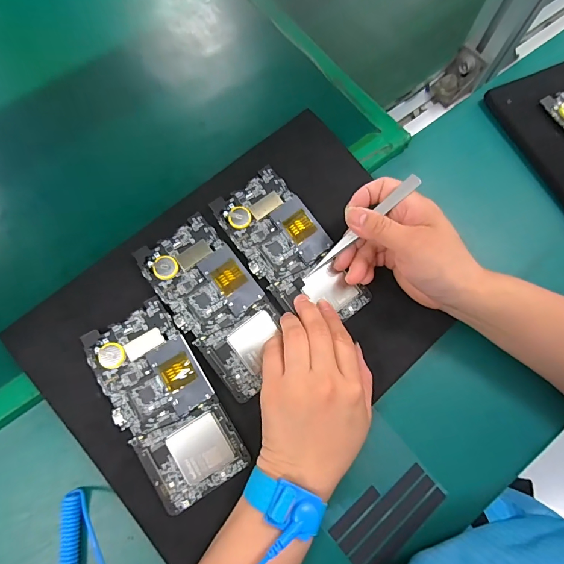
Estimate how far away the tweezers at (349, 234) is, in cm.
30.1
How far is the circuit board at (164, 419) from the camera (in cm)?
28.4
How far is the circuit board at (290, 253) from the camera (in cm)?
32.1
